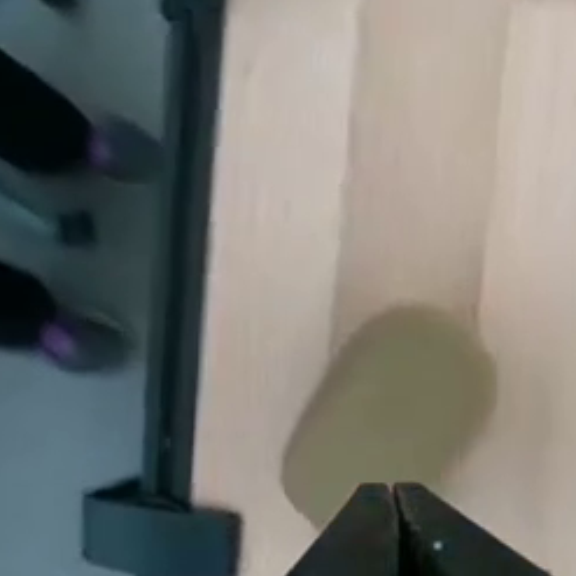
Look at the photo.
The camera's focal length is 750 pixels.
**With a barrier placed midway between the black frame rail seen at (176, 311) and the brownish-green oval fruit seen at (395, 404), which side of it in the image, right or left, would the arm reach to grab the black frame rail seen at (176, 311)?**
left

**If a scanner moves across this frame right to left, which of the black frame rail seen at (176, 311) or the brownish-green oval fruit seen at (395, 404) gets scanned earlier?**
the brownish-green oval fruit

